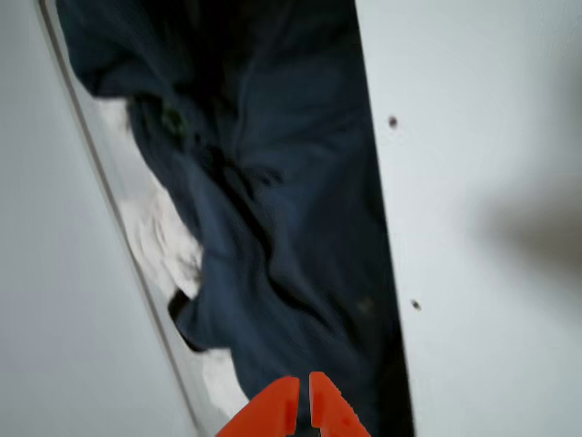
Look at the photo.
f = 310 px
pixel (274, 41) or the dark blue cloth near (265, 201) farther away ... The dark blue cloth near (265, 201)
